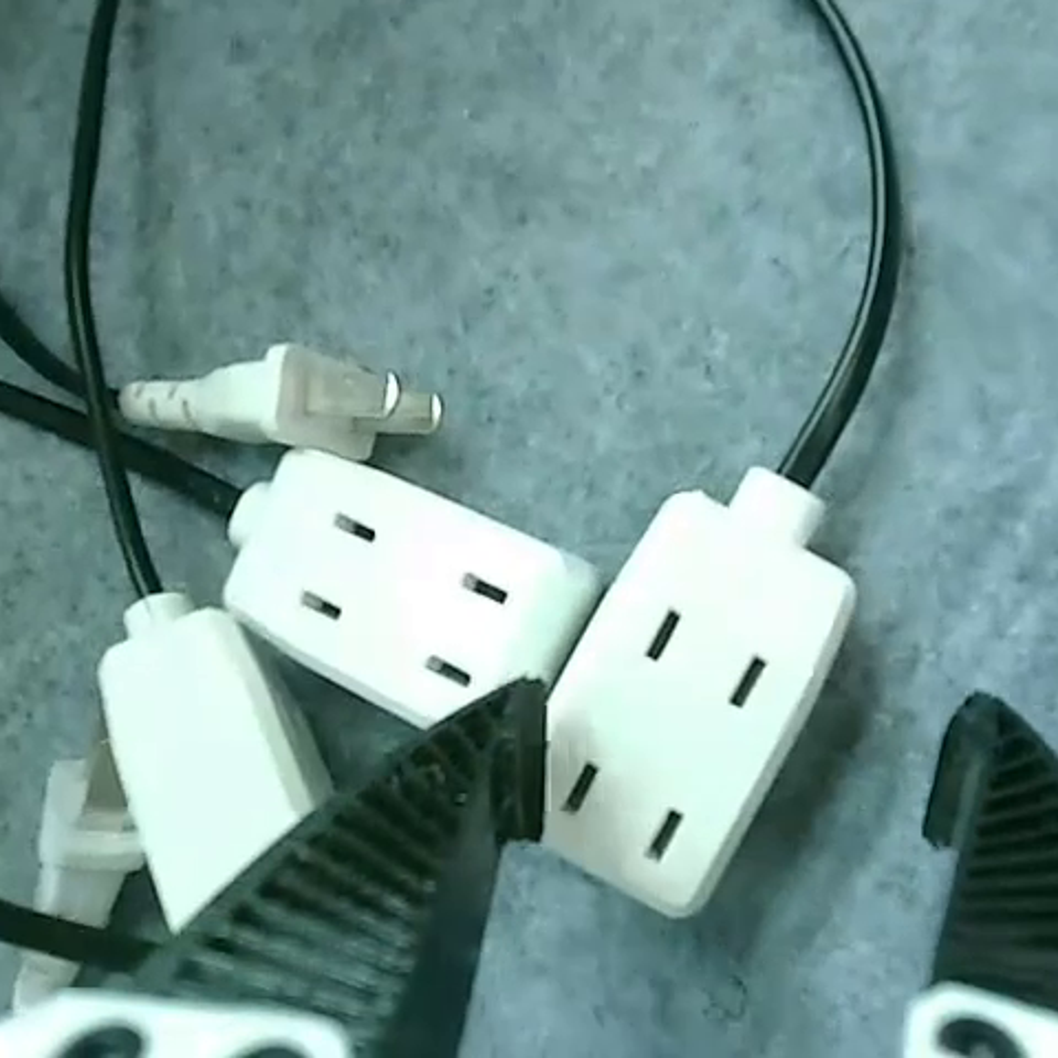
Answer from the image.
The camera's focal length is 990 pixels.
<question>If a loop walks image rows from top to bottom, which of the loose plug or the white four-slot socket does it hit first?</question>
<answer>the loose plug</answer>
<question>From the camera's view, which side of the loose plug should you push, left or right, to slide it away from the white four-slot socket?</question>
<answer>right</answer>
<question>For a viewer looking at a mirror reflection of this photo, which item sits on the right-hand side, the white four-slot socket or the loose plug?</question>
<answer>the loose plug</answer>
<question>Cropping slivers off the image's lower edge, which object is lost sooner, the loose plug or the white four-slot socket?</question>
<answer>the white four-slot socket</answer>
